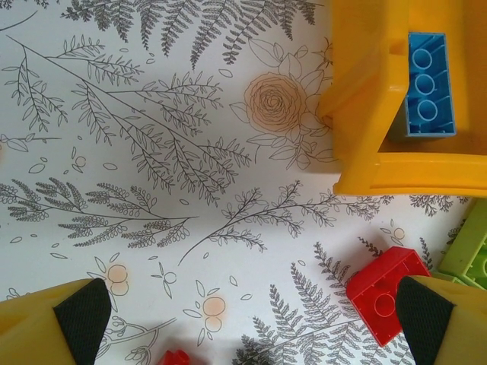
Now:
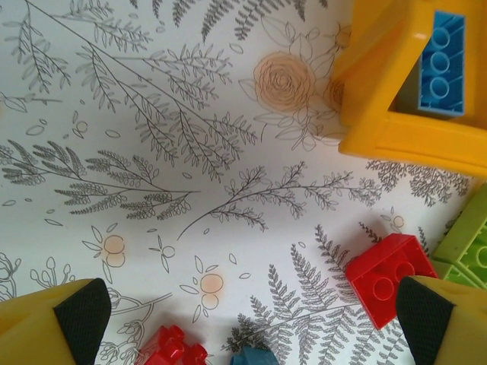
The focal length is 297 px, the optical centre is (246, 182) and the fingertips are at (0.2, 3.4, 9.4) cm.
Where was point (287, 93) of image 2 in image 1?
[278, 113]
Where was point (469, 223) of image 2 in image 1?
[474, 233]
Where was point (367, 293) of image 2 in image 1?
[368, 310]
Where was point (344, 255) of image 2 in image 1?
[345, 270]
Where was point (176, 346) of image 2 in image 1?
out of view
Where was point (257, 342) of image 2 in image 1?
[262, 362]
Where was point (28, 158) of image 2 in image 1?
[32, 195]
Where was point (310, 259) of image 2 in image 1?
[310, 277]
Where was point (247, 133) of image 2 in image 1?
[241, 156]
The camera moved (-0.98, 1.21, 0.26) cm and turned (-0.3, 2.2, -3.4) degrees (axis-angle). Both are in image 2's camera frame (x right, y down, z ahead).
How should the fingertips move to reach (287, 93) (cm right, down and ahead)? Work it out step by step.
In image 1: (278, 113)
Lens distortion: small
With the camera's turn undone = (278, 113) rotated by (0.3, -2.2, 3.4) degrees = (271, 113)
Parallax in y = 113 - 93 = 20 px
Pixels from centre = 113 - 182 = -69 px
Depth = (focal length * move down - pixels from centre * move ahead) / parallax = (297 * 1.21 - (-69) * 0.26) / 20 = (359.37 - (-17.94)) / 20 = 377.31 / 20 = 18.9 cm
Right of the camera = (x - centre x) * depth / focal length = (287 - 246) * 18.9 / 297 = 2.6 cm
Down from the camera = (y - centre y) * depth / focal length = (93 - 182) * 18.9 / 297 = -5.7 cm
From the fingertips = (right, down, depth) - fingertips = (2.6, -5.7, 18.9) - (0.2, 3.4, 9.4) = (2.4, -9.1, 9.5) cm
Would the fingertips close on that exact spot? no
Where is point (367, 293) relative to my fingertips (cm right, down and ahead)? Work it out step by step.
In image 1: (368, 310)
Lens distortion: small
With the camera's turn undone = (368, 310) rotated by (0.3, -2.2, 3.4) degrees = (347, 313)
Parallax in x = 347 - 367 = -20 px
Pixels from centre = 347 - 246 = 101 px
Depth = (focal length * move right - pixels from centre * move ahead) / parallax = (297 * (-0.98) - 101 * 0.26) / (-20) = (-291.06 - 26.26) / (-20) = -317.32 / (-20) = 15.9 cm
Right of the camera = (x - centre x) * depth / focal length = (367 - 246) * 15.9 / 297 = 6.5 cm
Down from the camera = (y - centre y) * depth / focal length = (293 - 182) * 15.9 / 297 = 5.9 cm
From the fingertips = (right, down, depth) - fingertips = (6.5, 5.9, 15.9) - (0.2, 3.4, 9.4) = (6.3, 2.5, 6.5) cm
Would the fingertips close on that exact spot? no
